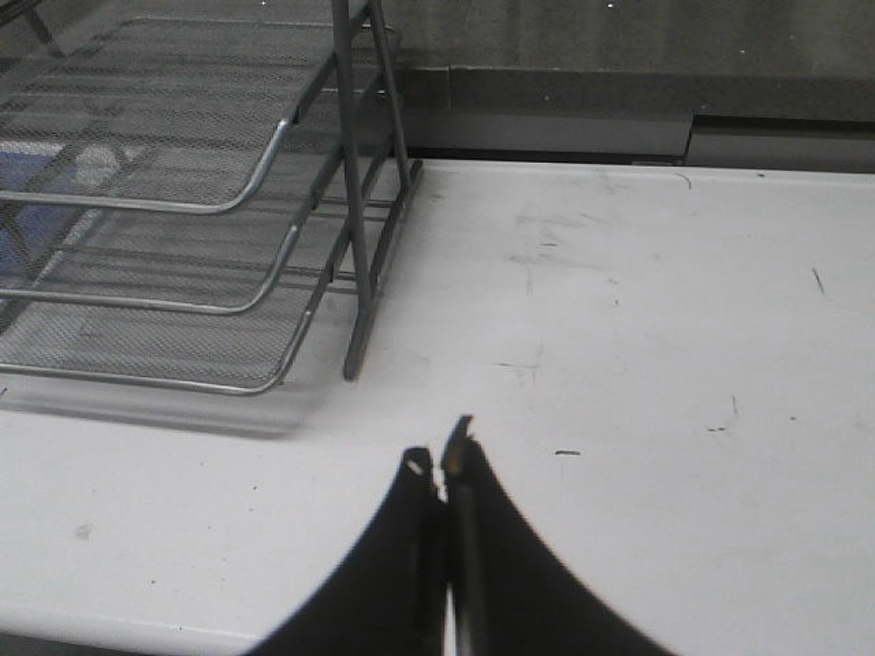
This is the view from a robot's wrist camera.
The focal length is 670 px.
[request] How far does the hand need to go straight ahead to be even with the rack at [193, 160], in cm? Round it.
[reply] Around 29 cm
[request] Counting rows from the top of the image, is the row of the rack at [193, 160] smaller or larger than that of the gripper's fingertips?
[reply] Smaller
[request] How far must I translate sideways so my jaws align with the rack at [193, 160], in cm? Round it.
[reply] 14 cm to the left
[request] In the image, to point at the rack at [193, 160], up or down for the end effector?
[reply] Up
